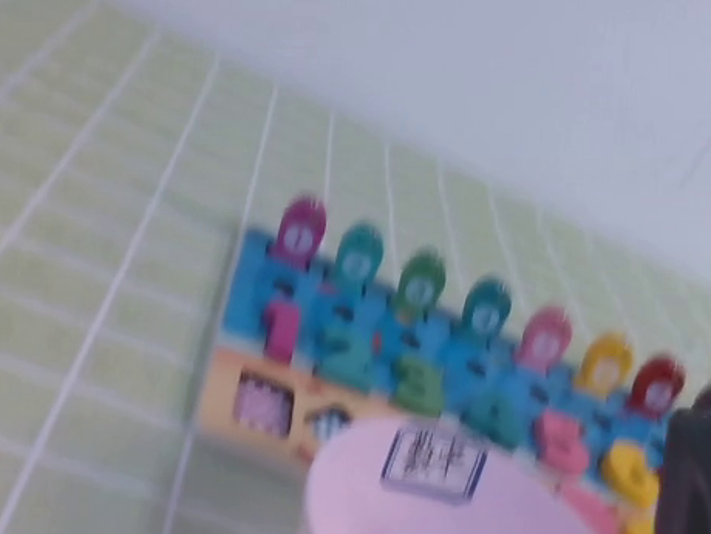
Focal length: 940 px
Between point <87, 41> and point <382, 362>, which is further from where the shot was taken?
point <87, 41>
Between point <708, 234> and point <102, 265>, which is further from where the shot was taken?
point <708, 234>
Between point <478, 510> and point <132, 90>, which is further from where the shot was taken?
point <132, 90>
From the viewpoint of this shot, is point <33, 342> under 70 cm away? (yes/no)
yes
Estimate the true distance between point <87, 41> and point <708, 234>. [centimetres] Number only.
52.6
Distance between point <382, 362> and point <478, 510> please
[centimetres] Number only.
11.5
Let me check the distance from point <33, 342> to point <102, 265>. [centimetres] Number only.
7.1
